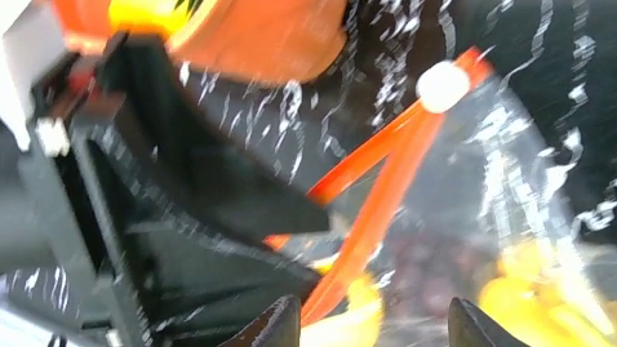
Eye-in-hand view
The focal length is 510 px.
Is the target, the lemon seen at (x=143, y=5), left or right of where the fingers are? Left.
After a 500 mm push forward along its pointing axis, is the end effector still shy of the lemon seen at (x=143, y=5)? No.
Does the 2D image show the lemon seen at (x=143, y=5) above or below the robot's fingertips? Above.
